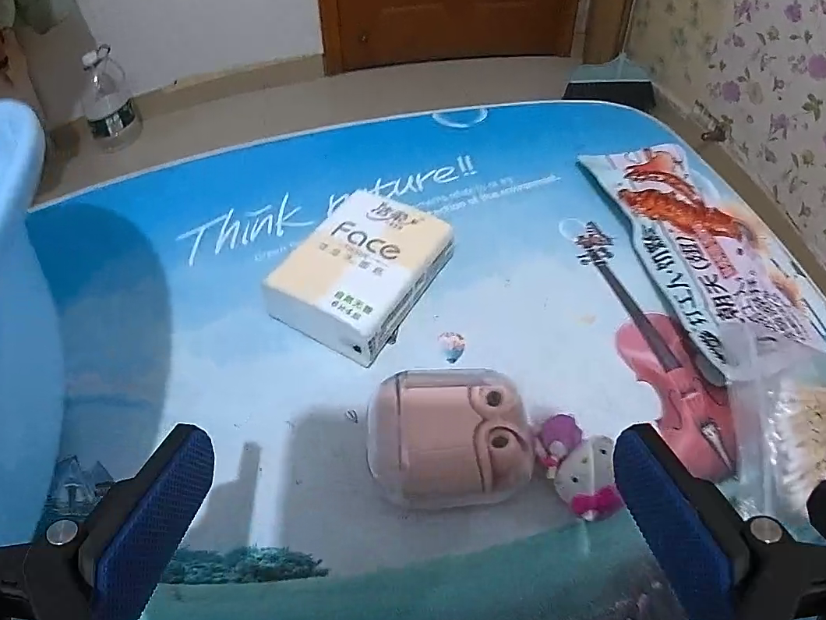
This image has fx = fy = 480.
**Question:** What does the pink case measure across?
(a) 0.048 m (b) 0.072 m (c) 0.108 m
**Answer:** (a)

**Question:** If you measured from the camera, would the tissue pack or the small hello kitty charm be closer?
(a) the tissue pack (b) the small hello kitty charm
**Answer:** (b)

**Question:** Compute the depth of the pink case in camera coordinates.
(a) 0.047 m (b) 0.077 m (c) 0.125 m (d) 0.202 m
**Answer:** (c)

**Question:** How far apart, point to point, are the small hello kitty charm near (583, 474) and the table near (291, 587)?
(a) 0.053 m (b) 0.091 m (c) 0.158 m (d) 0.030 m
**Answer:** (b)

